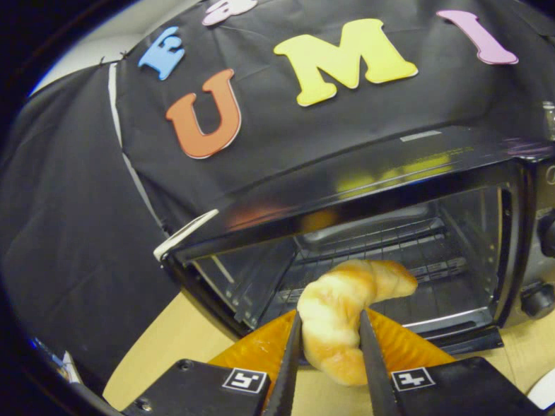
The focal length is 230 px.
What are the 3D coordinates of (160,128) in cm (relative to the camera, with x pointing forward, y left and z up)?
(78.5, 49.8, 36.8)

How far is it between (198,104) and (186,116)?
0.067 m

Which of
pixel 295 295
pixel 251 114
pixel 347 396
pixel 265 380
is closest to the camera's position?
pixel 265 380

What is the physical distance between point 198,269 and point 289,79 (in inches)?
24.10

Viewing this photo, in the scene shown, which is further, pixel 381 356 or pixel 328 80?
pixel 328 80

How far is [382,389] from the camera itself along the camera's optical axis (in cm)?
4.9

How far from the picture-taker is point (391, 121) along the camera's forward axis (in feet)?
1.642

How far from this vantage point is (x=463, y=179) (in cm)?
7.8

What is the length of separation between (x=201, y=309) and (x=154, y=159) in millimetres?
855

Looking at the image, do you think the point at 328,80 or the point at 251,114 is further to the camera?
the point at 251,114

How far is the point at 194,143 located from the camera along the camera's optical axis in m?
0.741

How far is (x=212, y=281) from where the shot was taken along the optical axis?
0.193 metres

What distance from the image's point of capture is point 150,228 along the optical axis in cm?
84.4

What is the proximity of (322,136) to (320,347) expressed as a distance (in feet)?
1.908

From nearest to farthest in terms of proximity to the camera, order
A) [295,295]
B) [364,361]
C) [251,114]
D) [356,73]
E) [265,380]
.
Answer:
1. [265,380]
2. [364,361]
3. [295,295]
4. [356,73]
5. [251,114]

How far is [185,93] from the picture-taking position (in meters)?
0.702

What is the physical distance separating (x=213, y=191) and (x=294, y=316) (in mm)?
694

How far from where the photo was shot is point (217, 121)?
685mm

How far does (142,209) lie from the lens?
0.842m

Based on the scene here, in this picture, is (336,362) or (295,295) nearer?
(336,362)

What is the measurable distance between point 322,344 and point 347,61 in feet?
2.280

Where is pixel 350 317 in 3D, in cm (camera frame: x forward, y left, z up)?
(11.7, -4.1, -7.5)

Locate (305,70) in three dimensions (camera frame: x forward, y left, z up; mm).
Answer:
(538, -52, 448)
